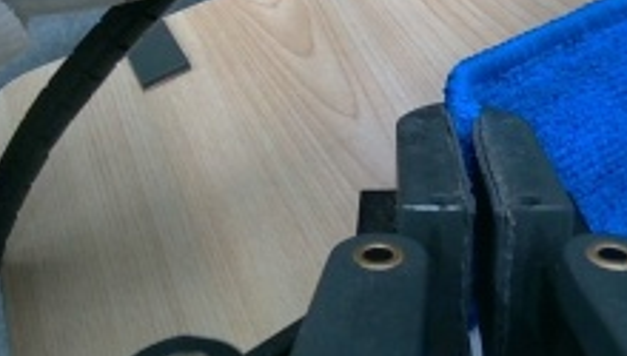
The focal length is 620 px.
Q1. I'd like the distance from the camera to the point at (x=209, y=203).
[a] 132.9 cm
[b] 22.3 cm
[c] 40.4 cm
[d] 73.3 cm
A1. b

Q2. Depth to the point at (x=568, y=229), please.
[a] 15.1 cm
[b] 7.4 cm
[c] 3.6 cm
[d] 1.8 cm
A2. b

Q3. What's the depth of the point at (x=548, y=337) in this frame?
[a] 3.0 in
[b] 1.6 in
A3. a

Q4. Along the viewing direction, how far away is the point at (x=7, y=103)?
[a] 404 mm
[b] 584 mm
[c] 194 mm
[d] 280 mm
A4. d

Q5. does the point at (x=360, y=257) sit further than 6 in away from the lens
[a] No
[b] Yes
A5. a

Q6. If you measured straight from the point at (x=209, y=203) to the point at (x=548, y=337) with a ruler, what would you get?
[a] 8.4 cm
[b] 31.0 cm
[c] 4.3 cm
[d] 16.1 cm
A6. d

